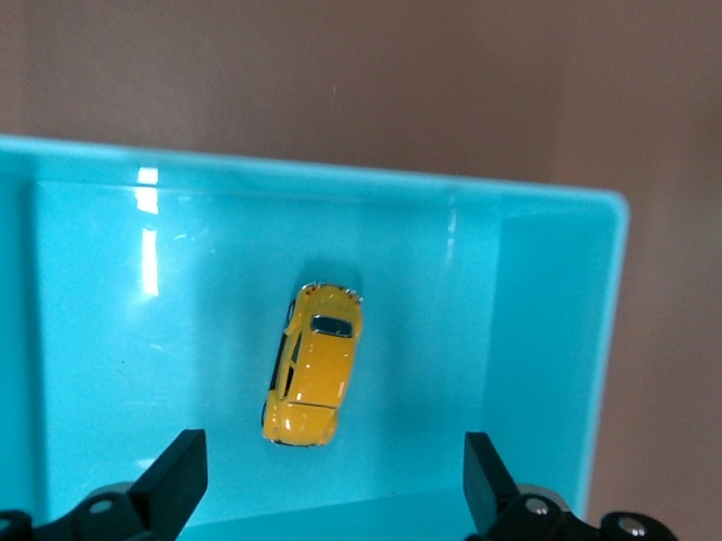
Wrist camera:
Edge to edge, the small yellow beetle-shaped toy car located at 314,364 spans 4.3 centimetres.
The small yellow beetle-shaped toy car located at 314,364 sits 24.4 centimetres from the camera.
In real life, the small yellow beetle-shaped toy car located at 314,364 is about 9.5 centimetres long.
